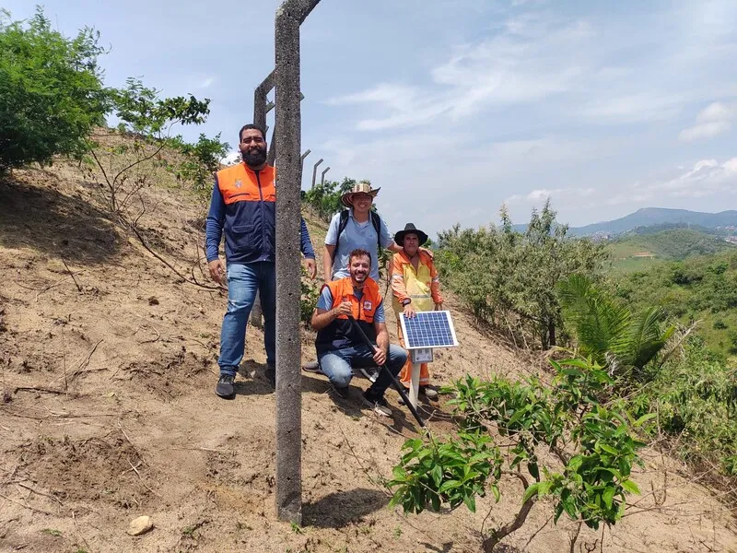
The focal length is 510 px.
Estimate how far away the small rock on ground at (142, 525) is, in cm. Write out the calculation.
Edge pixels: (127, 532), (152, 520)
Real span ≈ 13.7 cm
Span in the image = √((152 − 127)² + (532 − 520)²) = 28 px
Depth = focal length × real span / span in the image = 510 × 13.7 / 28 = 249.5 cm
